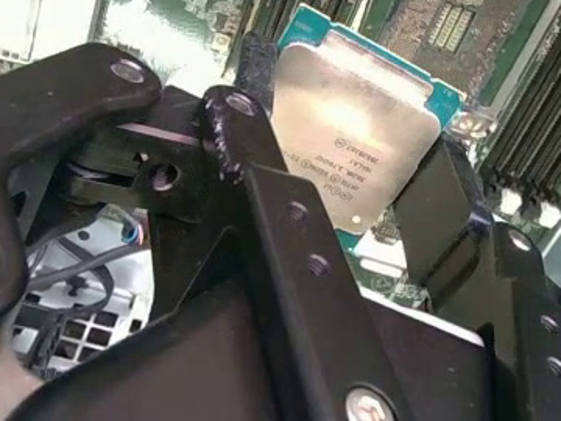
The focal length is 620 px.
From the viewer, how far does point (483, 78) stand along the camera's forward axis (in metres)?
0.26

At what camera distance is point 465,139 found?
10.68 inches

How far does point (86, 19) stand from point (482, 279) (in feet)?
0.64

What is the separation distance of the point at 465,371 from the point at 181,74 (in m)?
0.21

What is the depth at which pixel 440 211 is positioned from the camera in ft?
0.44

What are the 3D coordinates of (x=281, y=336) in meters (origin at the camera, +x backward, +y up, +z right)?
(-0.070, -0.014, 0.000)

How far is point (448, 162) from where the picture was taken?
5.43 inches

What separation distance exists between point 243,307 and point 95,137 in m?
0.04

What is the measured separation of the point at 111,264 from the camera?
1.113 feet

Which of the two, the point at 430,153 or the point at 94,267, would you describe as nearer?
the point at 430,153

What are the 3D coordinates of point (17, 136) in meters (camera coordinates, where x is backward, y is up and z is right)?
(-0.079, 0.010, -0.034)

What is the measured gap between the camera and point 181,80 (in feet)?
0.87

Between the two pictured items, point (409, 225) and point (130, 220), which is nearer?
point (409, 225)

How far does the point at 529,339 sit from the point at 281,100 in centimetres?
7.4

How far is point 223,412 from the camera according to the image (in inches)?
2.55

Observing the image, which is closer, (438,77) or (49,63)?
(49,63)

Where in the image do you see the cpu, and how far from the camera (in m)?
(352,137), 0.143 m

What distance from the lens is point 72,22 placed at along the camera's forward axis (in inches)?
9.54
